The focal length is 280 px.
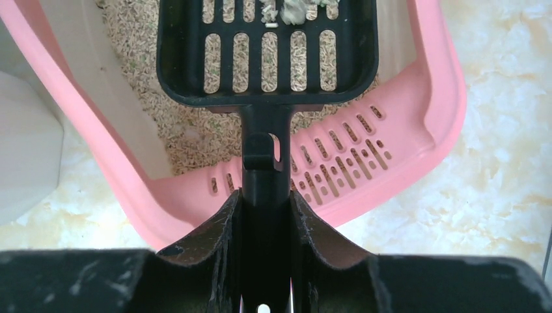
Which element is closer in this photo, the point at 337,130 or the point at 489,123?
the point at 337,130

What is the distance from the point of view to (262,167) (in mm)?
119

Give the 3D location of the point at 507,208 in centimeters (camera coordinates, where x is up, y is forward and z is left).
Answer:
(-5.4, 29.6, -24.6)

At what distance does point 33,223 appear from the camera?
0.985 ft

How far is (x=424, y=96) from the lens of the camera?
7.67 inches

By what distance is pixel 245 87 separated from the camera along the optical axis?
0.443 ft

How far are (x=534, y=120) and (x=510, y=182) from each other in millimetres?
70

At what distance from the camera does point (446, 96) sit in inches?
7.51

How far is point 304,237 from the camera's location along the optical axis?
3.54 inches

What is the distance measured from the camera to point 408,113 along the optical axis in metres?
0.20

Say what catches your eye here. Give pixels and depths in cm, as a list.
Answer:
- litter (189,131): 29.2 cm

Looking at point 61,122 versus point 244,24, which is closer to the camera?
point 244,24

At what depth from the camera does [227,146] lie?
0.29 m

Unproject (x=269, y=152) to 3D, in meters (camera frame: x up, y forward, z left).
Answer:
(0.002, 0.115, 0.003)

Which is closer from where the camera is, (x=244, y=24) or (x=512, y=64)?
(x=244, y=24)

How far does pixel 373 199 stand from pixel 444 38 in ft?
0.39

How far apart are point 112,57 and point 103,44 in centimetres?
1.5

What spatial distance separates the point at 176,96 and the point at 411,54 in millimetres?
175
